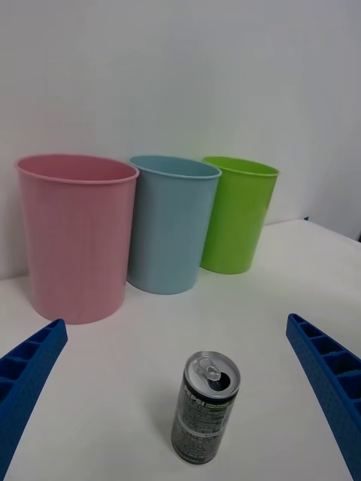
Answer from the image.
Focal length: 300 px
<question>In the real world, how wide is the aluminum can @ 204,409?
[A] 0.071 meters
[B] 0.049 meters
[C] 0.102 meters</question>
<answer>B</answer>
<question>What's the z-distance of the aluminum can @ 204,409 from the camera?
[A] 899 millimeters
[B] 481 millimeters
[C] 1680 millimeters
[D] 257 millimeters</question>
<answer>D</answer>
